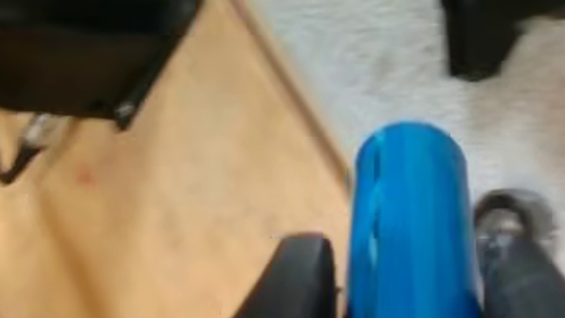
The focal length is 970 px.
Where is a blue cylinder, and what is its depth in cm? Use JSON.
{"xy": [414, 304], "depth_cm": 10.6}
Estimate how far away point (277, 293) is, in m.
0.09
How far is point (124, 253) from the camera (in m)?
0.49
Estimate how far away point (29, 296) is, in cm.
55.3
